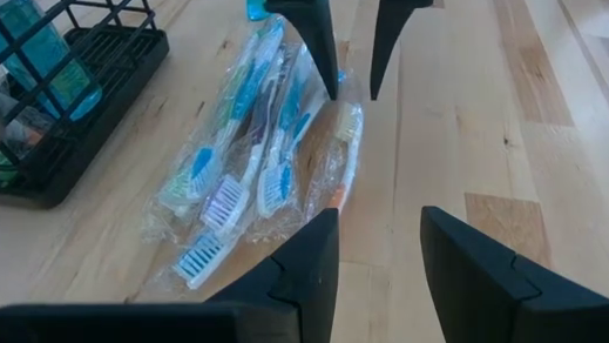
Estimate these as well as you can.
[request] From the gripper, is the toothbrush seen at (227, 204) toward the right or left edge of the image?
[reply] left
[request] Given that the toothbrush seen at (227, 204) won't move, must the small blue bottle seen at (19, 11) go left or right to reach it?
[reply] right
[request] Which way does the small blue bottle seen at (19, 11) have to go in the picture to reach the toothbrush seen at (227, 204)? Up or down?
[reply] down
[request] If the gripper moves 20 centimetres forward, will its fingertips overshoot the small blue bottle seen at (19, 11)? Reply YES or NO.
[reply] YES
